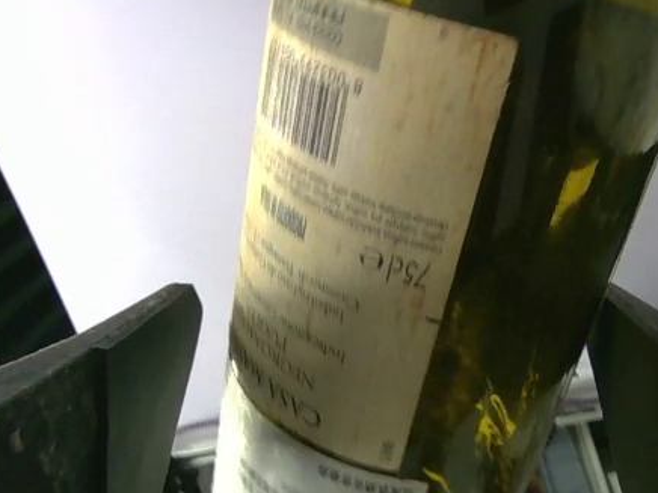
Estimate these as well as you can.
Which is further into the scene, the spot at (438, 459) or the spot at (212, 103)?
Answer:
spot at (212, 103)
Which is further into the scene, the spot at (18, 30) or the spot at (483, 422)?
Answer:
spot at (18, 30)
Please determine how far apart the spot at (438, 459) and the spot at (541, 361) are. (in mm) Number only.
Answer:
23
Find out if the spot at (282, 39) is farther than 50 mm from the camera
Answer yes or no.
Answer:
yes
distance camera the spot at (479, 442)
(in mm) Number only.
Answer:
105
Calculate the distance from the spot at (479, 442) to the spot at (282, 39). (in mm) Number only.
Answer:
69
